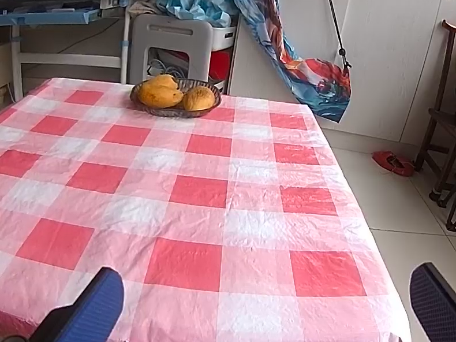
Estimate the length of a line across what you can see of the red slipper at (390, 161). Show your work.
Physical size: about 20.2 cm
Edges: (373, 152), (413, 174)
Apparent size = sqrt((413 - 373)^2 + (174 - 152)^2) = 46 px
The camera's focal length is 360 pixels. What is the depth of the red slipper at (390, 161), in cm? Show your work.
Distance from the camera = focal length * physical size / apparent size = 360 * 20.2 / 46 = 158.1 cm
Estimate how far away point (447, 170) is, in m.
1.260
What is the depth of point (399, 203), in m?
1.257
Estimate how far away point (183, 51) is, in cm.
124.2
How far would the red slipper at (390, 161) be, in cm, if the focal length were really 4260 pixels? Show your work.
Distance from the camera = focal length * physical size / apparent size = 4260 * 20.2 / 46 = 1870.7 cm
